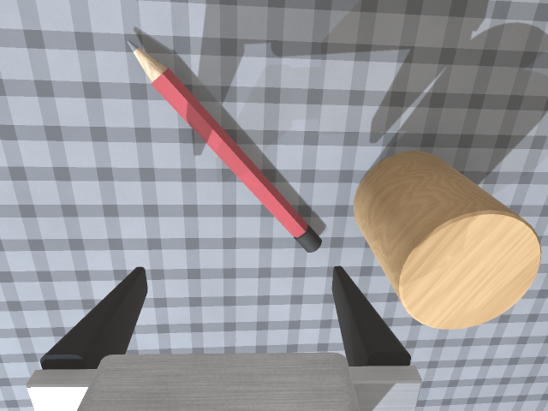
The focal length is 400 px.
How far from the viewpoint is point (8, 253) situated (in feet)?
0.692

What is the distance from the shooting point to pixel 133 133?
0.618 feet

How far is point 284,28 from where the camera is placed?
0.174 m

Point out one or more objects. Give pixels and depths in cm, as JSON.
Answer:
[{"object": "cylinder", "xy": [444, 241], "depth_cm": 14.8}, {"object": "pencil", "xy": [226, 149], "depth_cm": 18.6}]

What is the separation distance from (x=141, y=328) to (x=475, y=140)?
21.8 cm

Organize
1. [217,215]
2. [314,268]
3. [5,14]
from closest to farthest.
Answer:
1. [5,14]
2. [217,215]
3. [314,268]

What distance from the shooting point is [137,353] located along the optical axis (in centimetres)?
25.0

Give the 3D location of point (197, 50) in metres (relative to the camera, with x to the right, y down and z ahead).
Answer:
(-0.034, -0.068, 0.175)

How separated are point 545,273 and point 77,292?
0.937ft

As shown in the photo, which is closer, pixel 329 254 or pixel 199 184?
pixel 199 184

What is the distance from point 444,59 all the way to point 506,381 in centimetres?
24.6

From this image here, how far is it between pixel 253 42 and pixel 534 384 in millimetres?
318

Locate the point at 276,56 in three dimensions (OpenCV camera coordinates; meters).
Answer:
(0.001, -0.067, 0.179)

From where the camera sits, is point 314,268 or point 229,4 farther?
point 314,268

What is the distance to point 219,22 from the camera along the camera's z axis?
0.170 m

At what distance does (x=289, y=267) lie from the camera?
231 mm

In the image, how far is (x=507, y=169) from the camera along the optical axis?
21.5 centimetres

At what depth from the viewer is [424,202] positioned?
0.527 ft
